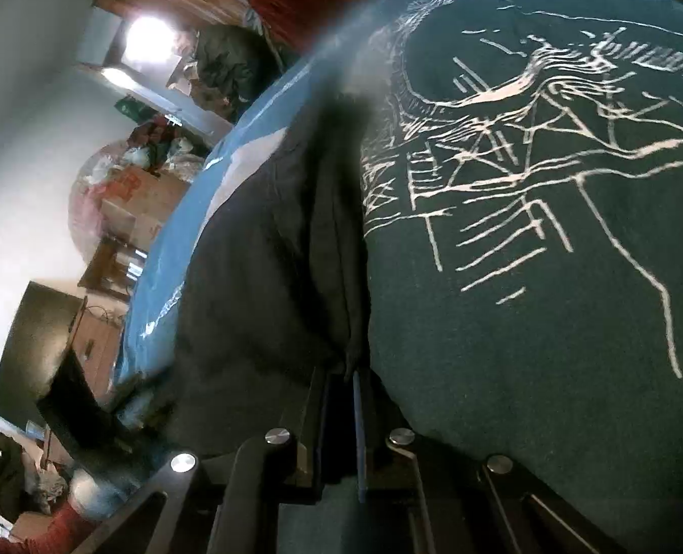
How far back from the lens is the dark printed shirt at (528, 264), in cm? Answer in JSON.
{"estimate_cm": 7.3}
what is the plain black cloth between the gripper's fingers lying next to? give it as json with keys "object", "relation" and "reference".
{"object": "plain black cloth", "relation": "next to", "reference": "dark green fabric with pale line drawings"}
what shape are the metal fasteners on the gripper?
they're round, like small discs.
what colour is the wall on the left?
white or pale grey
